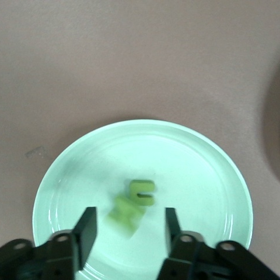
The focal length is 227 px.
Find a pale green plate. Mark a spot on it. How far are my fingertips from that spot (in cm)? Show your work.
Where the fingertips would meet: at (130, 227), depth ≈ 16.4 cm
Pale green plate: at (206, 168), depth ≈ 20.5 cm
Forward = object depth - fingertip depth = 20.5 - 16.4 = 4.1 cm
Right of the fingertips ≈ 6.7 cm
Down from the fingertips ≈ -3.8 cm
Straight-line distance = √(forward² + right² + down²) = √(4.1² + 6.7² + (-3.8)²) = 8.7 cm
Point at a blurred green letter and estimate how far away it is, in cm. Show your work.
Location: (125, 213)
Edge pixels: (114, 207), (139, 223)
Apparent span = √((139 - 114)² + (223 - 207)²) = 30 px
Actual span ≈ 2.9 cm
Depth = focal length · actual span / apparent span = 227 · 2.9 / 30 = 21.9 cm
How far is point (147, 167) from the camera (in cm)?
20.7
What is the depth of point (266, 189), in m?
0.23
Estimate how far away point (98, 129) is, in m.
0.18
